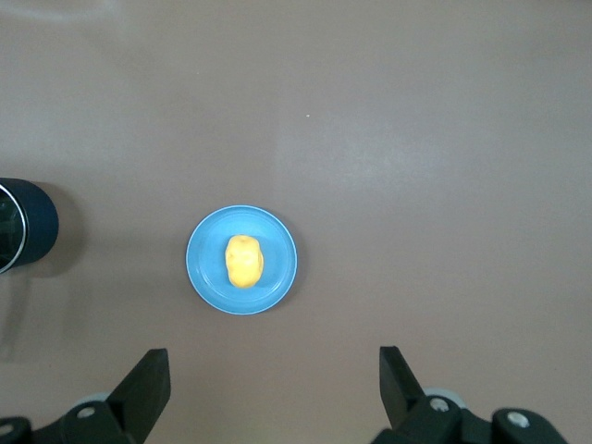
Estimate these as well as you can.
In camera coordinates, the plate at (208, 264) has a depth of 66 centimeters.
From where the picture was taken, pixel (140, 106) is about 64 centimeters away.
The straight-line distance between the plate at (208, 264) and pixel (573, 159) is 68 centimeters.
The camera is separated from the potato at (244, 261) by 61 centimeters.
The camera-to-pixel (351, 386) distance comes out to 68 centimeters.
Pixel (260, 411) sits 69 centimeters from the camera.
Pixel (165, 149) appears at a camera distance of 65 centimeters.
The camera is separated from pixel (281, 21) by 62 centimeters.
